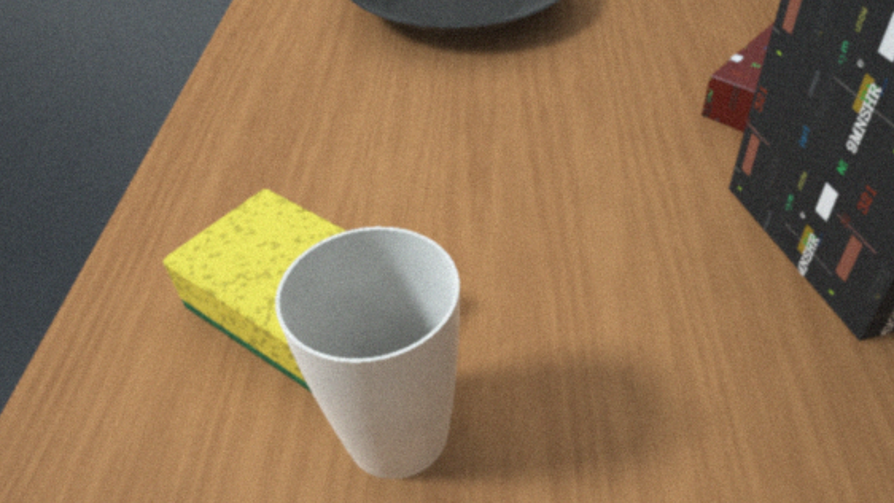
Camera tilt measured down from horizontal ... 44 degrees
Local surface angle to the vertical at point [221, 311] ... 1 degree
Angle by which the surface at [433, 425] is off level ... 83 degrees
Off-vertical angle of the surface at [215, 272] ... 90 degrees
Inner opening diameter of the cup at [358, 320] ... 2.3 in
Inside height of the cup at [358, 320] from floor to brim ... 3.2 in
